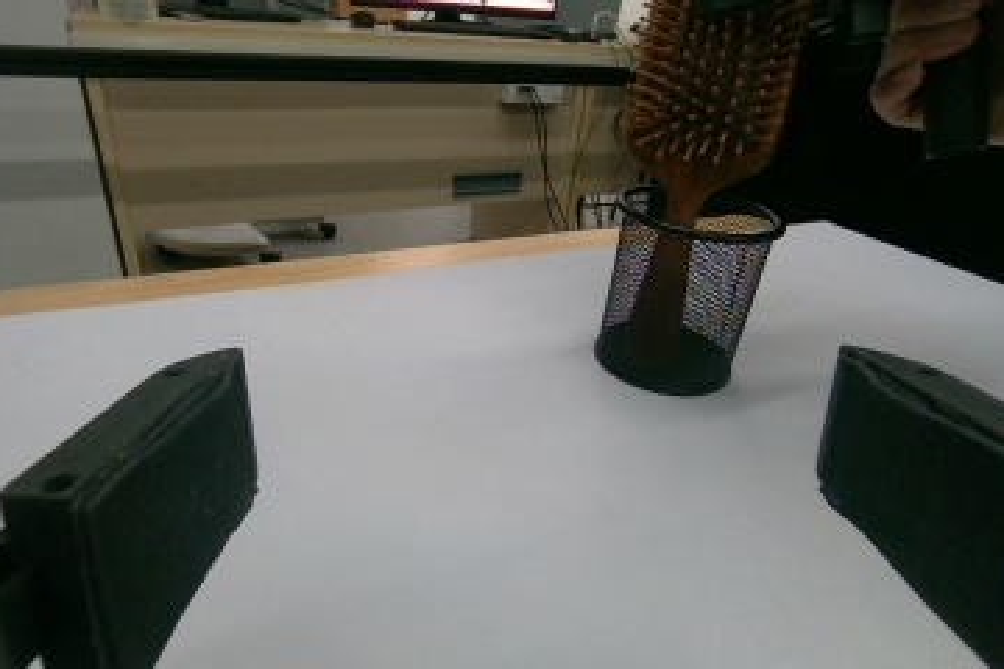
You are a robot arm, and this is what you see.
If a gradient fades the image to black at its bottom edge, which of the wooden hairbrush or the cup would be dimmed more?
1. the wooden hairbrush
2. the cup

2. the cup

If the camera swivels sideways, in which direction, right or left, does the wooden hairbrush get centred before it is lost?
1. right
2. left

1. right

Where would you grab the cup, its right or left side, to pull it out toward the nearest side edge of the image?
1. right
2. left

1. right

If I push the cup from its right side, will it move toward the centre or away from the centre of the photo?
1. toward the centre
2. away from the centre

1. toward the centre

